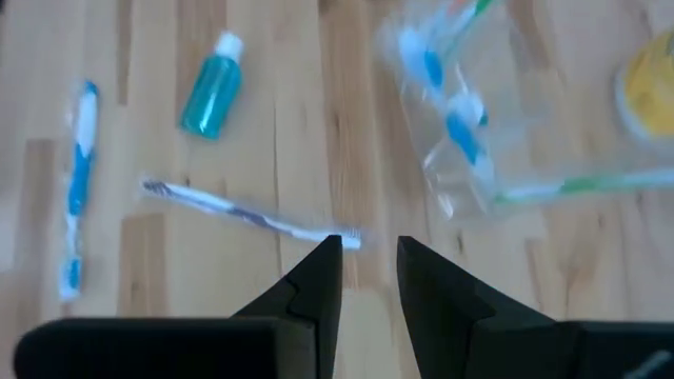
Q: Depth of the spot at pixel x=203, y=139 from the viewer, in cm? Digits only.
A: 29.8
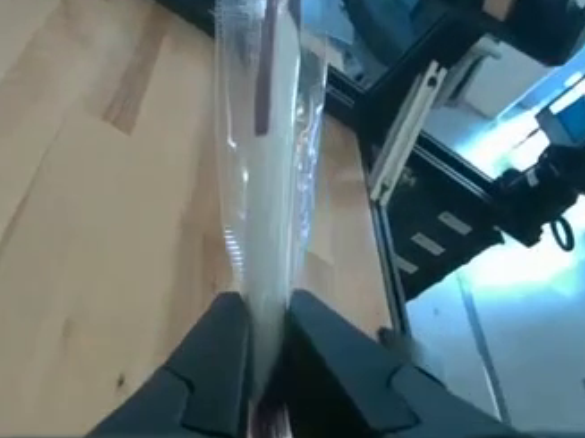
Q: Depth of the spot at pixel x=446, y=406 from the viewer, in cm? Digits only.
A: 6.7
